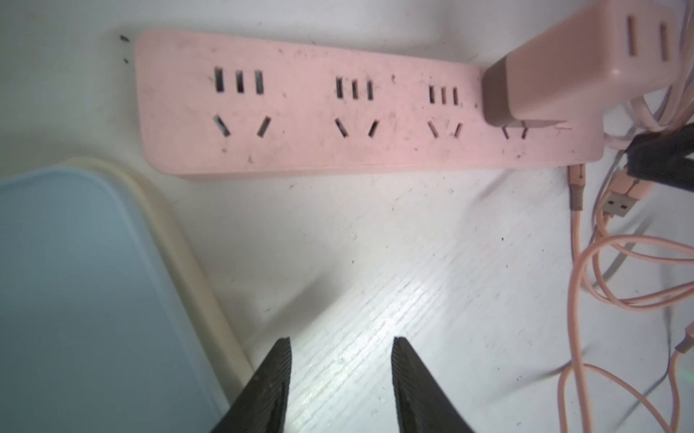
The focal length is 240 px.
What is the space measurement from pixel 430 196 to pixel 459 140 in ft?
0.115

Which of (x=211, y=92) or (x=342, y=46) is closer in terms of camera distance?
(x=211, y=92)

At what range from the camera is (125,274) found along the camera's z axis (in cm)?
9.6

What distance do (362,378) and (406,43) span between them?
171 millimetres

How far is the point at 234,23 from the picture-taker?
10.8cm

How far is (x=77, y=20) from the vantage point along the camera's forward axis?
0.301 ft

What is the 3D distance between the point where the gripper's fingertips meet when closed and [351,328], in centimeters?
3.0

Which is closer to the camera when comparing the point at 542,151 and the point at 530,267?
the point at 542,151

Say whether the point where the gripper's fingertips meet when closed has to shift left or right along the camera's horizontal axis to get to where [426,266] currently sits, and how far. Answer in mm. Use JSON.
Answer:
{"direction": "right", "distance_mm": 47}

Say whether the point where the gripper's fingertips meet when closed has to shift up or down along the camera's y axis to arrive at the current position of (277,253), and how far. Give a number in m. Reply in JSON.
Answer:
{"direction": "up", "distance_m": 0.033}

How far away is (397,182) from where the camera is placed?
0.132 meters

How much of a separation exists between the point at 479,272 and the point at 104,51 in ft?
0.683

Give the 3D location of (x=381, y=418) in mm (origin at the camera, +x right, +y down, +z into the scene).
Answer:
(21, 103, 130)

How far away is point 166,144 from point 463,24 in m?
0.170

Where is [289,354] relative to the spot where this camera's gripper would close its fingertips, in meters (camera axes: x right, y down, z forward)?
(-0.021, 0.000, -0.002)

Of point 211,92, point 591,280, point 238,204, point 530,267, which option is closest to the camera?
point 211,92

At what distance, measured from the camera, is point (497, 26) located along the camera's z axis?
155 mm

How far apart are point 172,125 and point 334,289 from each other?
0.301 feet

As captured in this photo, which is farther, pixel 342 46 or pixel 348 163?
pixel 342 46

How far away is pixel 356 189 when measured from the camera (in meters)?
0.125

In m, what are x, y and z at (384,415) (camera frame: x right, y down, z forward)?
(0.022, 0.102, 0.131)

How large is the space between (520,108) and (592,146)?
0.081 meters

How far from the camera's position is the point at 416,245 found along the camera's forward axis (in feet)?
0.447

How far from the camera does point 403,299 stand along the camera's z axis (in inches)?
5.27

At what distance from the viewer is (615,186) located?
164mm

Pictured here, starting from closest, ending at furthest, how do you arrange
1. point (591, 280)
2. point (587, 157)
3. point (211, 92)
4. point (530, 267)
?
point (211, 92), point (587, 157), point (530, 267), point (591, 280)

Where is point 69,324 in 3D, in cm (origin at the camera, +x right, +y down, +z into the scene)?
(-10.2, 3.9, 9.0)
